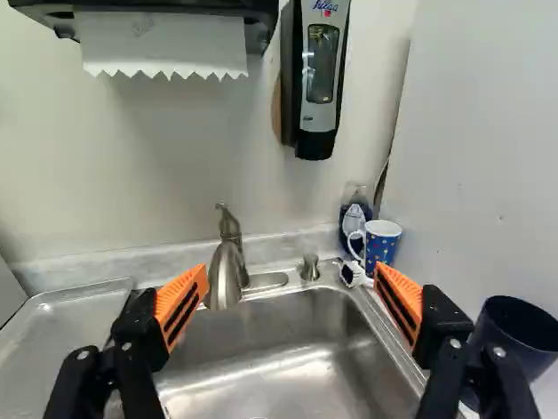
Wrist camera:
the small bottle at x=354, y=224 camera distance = 0.573 m.
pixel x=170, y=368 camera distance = 0.499 m.
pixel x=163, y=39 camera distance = 0.271 m.
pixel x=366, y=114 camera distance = 0.543 m.
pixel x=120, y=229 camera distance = 0.538 m.
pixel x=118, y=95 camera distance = 0.435 m.
